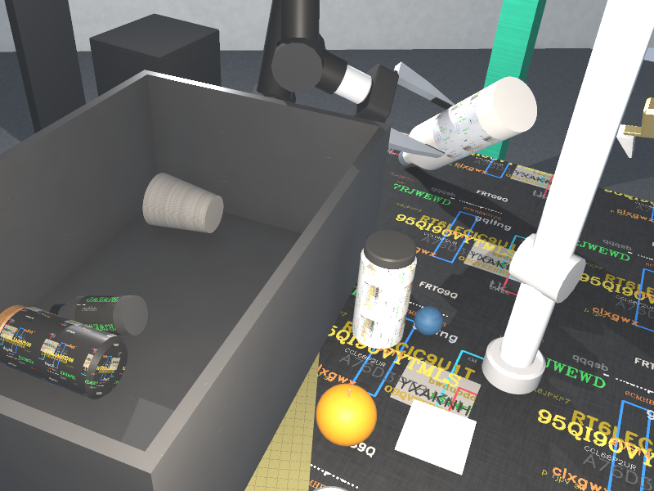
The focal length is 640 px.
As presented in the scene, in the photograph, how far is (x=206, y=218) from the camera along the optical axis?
973mm

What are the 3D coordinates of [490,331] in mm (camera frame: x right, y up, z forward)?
(230, -121, 895)

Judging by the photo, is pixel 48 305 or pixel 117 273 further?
pixel 117 273

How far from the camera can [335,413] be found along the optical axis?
0.694 m

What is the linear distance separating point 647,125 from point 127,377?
0.742 m

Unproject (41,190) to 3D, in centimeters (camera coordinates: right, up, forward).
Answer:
(-36.9, 7.1, 82.6)

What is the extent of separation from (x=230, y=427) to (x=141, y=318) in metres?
0.284

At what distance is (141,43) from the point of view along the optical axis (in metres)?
2.316

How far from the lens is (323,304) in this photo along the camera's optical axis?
789 mm

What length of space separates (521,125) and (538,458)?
0.496 meters

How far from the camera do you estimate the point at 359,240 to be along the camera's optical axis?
89.4cm

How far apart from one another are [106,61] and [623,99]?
7.044 feet

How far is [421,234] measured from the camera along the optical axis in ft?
3.524

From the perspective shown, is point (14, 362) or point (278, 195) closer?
point (14, 362)

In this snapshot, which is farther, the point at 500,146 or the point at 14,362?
the point at 500,146

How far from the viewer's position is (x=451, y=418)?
766mm

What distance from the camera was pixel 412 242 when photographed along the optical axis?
0.793 m
